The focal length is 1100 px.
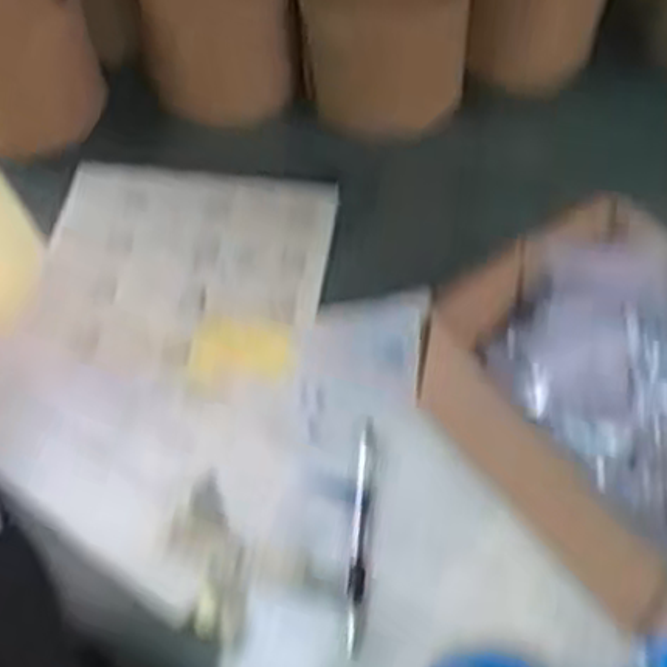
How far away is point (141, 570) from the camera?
60.7 cm

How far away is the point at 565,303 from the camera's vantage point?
60.3 centimetres

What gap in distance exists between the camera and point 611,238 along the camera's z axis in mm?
618

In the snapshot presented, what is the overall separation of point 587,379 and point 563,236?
0.09m

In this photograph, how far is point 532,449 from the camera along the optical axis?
0.58 metres

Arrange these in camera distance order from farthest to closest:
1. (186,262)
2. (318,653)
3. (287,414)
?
(186,262) > (287,414) > (318,653)

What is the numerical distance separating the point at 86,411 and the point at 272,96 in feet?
0.90

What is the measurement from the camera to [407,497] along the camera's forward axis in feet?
2.06

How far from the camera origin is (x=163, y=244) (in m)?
0.75

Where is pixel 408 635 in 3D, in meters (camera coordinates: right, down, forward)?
(0.040, 0.160, 0.589)

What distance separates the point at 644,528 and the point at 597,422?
57mm

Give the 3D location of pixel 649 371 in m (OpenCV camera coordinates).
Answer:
(0.167, 0.020, 0.585)

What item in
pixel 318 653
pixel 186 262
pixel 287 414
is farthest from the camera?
pixel 186 262

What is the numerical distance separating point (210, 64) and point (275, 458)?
0.29 m

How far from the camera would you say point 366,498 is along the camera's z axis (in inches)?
24.86

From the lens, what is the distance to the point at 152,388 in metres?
0.66

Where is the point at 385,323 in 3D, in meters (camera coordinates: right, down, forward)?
(0.033, -0.006, 0.694)

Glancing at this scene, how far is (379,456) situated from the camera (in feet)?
2.10

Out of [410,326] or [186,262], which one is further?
[186,262]

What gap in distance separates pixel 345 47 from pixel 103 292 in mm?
238

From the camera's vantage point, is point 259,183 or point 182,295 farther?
point 259,183

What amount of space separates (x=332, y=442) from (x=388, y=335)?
0.08 m

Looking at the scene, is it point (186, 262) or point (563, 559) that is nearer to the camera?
point (563, 559)
